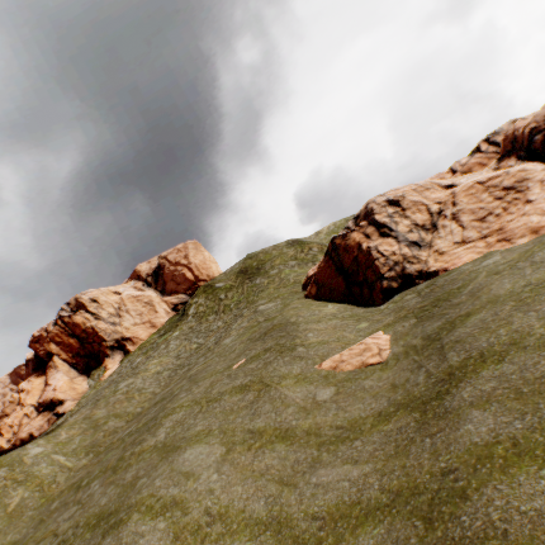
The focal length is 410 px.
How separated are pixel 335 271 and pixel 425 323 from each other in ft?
39.3

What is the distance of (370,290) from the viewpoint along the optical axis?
22.2m

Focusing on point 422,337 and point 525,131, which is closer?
point 422,337

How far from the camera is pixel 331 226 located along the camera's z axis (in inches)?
1992

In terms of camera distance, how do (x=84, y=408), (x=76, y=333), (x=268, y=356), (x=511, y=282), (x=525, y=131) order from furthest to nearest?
(x=76, y=333), (x=84, y=408), (x=525, y=131), (x=268, y=356), (x=511, y=282)

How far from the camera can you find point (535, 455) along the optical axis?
6.29 metres

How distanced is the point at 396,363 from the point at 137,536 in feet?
30.4

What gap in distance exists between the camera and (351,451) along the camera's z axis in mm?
9951

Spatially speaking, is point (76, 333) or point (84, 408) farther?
point (76, 333)

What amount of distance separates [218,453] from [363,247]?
15.6 metres

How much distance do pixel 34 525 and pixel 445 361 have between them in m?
17.5

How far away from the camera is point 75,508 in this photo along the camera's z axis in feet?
47.1

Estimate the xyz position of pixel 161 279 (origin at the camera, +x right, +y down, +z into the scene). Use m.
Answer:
(-15.37, 1.31, 55.41)

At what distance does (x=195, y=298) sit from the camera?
45915 mm

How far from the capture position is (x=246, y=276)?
44638mm

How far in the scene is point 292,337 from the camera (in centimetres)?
2022

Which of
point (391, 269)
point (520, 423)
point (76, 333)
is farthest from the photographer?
point (76, 333)

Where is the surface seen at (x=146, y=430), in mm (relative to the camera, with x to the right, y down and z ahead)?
(-5869, 7395, 17861)

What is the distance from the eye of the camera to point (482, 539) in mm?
5460

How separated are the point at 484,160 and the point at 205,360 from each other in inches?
1350

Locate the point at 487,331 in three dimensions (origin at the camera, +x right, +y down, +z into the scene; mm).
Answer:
(5624, 1629, 10817)

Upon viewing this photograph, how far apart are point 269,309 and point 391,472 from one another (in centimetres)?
2311

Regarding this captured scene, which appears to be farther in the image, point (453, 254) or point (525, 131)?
point (525, 131)
